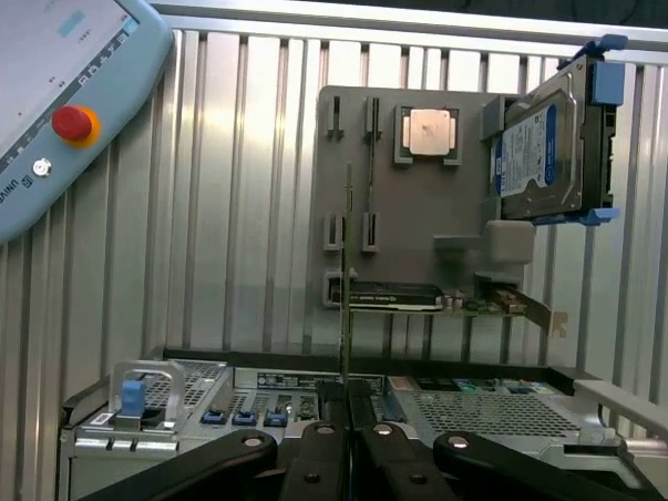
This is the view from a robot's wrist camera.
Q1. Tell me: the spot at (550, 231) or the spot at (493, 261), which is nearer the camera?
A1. Comparing how far the spot at (550, 231) and the spot at (493, 261) are from the camera, the nearer is the spot at (493, 261).

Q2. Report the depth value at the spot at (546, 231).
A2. The camera is separated from the spot at (546, 231) by 44.2 centimetres.

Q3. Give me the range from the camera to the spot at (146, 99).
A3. The range from the camera to the spot at (146, 99) is 39.9 centimetres.

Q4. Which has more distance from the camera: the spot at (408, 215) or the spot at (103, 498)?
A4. Of the spot at (103, 498) and the spot at (408, 215), the camera is farther from the spot at (408, 215).

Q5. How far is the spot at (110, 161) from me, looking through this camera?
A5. The camera sees the spot at (110, 161) at a depth of 42.1 centimetres.

